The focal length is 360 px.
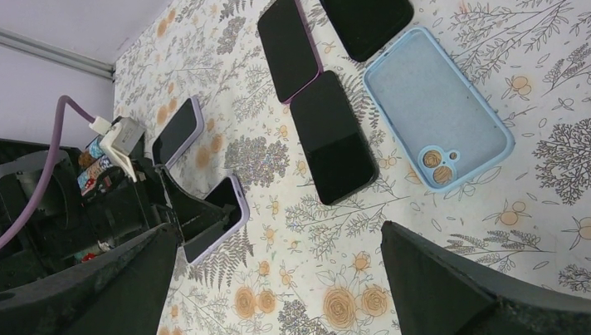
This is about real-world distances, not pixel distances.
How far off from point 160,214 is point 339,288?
227 mm

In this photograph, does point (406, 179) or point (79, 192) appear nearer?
point (406, 179)

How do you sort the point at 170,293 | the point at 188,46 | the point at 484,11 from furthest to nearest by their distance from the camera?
the point at 188,46, the point at 170,293, the point at 484,11

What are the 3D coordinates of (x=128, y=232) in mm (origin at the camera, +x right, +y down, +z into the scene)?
(-204, 79, 424)

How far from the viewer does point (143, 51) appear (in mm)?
802

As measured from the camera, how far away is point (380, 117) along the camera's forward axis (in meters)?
0.369

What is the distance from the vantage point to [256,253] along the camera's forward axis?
17.93 inches

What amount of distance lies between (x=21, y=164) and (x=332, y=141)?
12.56 inches

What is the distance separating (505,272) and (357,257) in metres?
0.129

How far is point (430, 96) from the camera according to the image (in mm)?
335

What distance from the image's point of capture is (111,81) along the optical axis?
982mm

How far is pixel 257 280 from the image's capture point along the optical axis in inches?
17.56

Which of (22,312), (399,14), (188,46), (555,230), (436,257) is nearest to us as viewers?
(22,312)

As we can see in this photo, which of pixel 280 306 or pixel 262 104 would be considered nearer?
pixel 280 306

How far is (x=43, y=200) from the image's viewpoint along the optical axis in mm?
348

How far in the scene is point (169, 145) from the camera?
628 mm

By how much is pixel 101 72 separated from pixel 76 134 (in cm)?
19.0

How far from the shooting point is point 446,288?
9.0 centimetres

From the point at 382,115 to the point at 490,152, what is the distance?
0.336ft

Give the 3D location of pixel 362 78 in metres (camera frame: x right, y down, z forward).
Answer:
(0.068, -0.091, 0.377)

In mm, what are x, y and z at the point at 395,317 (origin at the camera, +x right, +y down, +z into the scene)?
(91, 137, 323)

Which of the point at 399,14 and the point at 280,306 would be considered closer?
the point at 399,14

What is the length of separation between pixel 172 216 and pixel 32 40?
2.399 ft
